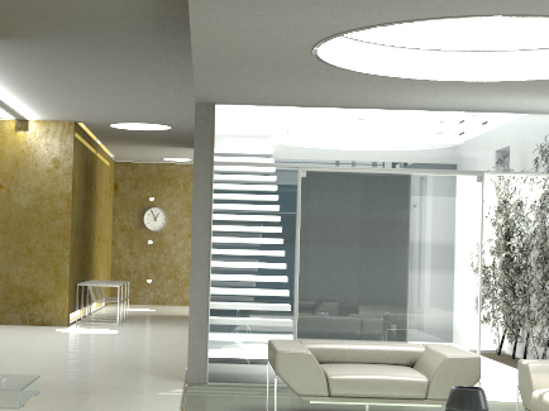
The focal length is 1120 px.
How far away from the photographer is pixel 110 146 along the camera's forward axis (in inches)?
868

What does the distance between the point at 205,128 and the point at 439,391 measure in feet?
12.8

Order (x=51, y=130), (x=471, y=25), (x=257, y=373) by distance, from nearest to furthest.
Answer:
(x=471, y=25), (x=257, y=373), (x=51, y=130)

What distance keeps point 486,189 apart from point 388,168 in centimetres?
479

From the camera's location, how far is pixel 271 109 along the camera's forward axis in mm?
10874

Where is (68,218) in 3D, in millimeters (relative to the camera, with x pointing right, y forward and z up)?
(-3290, 17791, -202)

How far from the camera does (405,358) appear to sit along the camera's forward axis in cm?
882

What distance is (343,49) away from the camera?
8.60 meters

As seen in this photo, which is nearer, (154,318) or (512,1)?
(512,1)

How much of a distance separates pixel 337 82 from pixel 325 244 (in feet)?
6.53

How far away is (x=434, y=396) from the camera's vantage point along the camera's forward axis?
809cm

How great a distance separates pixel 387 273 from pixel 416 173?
3.28 ft

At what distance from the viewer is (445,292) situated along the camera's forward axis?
35.7 ft

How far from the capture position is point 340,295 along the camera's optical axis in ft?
35.5

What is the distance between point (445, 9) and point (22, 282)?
12450 mm

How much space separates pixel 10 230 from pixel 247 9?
11894mm

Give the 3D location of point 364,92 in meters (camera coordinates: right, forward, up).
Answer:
(0.79, 9.94, 0.99)

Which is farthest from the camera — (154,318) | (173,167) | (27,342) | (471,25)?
(173,167)

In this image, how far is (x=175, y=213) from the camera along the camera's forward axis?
2584cm

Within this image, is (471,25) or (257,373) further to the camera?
(257,373)

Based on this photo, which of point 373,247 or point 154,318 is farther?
point 154,318

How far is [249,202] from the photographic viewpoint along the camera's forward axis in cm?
1083

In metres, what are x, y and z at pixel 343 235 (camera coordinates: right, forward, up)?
(0.66, 10.83, -0.29)
